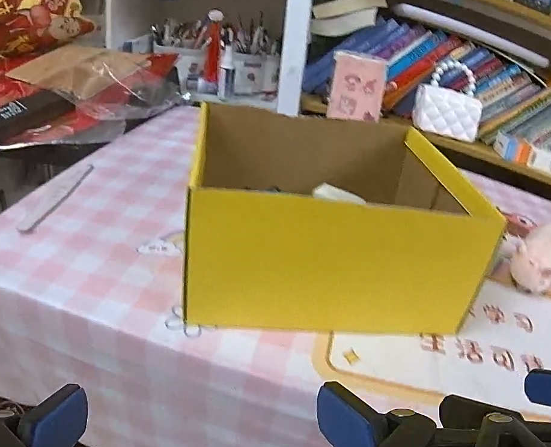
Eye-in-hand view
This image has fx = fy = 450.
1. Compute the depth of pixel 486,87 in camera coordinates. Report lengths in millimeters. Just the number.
811
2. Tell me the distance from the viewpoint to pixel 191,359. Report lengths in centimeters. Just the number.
32.4
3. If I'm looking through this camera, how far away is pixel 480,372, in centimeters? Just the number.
35.1
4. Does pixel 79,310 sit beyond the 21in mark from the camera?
No
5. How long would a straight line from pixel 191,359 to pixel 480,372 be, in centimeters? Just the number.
25.1
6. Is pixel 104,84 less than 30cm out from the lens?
No
